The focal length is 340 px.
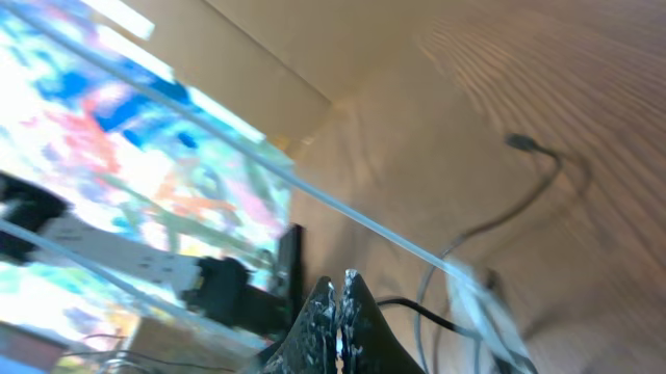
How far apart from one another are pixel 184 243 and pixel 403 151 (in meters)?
1.009

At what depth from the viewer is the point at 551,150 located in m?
0.336

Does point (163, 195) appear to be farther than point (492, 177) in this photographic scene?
Yes

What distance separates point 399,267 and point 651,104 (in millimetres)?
286

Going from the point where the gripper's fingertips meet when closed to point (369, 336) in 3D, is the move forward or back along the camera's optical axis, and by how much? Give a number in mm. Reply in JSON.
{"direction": "back", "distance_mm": 31}

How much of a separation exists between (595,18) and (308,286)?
524mm

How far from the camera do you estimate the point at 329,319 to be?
0.070m

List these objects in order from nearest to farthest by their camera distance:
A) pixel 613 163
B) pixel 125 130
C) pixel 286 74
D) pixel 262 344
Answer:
pixel 613 163 < pixel 262 344 < pixel 286 74 < pixel 125 130

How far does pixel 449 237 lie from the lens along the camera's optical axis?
14.98 inches

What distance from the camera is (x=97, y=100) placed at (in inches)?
36.14

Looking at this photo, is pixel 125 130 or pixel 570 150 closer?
pixel 570 150

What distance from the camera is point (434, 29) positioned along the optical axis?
2.311ft

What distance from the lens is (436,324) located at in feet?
1.097

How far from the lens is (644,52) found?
0.314 metres

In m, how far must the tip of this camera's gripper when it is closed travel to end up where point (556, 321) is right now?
0.245

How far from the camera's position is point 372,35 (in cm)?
81.3

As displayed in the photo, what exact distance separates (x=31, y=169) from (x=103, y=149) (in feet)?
0.828

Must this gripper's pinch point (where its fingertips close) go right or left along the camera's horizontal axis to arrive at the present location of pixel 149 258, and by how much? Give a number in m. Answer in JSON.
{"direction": "left", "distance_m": 0.242}

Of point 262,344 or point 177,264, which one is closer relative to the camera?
point 177,264

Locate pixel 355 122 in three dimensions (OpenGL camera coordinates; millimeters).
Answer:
(58, 145, -772)

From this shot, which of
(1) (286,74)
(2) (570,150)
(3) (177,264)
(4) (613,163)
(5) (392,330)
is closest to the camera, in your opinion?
(4) (613,163)

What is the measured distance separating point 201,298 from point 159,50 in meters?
0.678

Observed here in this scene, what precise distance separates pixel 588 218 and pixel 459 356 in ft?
0.526

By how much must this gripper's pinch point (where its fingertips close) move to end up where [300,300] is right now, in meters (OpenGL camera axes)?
(-0.048, -0.152, -0.450)

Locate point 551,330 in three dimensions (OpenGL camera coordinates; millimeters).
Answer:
(168, -111, -254)

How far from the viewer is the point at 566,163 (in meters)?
0.316

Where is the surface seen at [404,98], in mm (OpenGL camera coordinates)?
(143, 168, -648)
